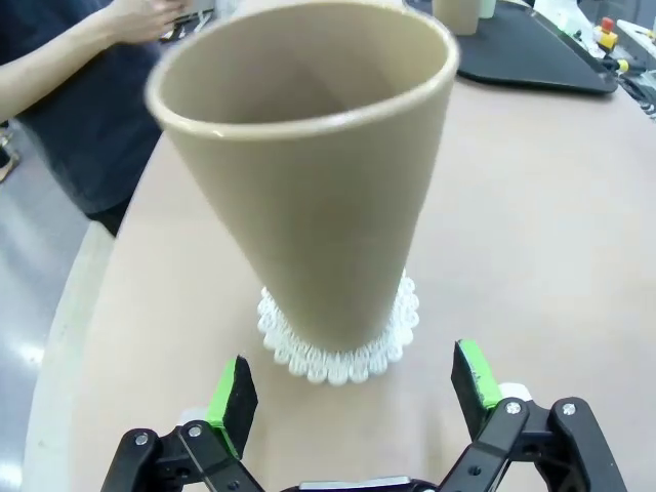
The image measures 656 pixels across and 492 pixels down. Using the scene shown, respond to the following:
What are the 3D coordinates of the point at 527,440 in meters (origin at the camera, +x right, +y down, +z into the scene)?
(0.057, 0.054, 0.084)

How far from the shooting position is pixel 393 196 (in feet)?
0.331

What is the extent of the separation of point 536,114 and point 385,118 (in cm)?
34.5

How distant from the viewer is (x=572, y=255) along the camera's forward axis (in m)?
0.230

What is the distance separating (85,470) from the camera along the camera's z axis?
0.573 ft

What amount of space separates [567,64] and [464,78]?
192 millimetres

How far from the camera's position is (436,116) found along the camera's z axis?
8.9 centimetres

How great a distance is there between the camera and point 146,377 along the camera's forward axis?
0.211 m

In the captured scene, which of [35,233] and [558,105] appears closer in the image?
[558,105]

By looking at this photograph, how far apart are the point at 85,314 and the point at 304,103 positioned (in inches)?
60.32

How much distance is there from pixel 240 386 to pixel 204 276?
0.147 m

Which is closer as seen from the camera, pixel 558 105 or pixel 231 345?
pixel 231 345

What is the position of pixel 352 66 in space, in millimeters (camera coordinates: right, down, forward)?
(10, -74, 136)

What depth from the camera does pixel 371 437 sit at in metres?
0.182

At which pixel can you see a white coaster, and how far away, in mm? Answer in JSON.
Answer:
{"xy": [339, 359], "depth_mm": 207}

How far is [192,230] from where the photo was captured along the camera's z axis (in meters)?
0.276

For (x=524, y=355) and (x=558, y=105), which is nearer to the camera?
(x=524, y=355)

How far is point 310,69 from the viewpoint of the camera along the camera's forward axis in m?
0.140
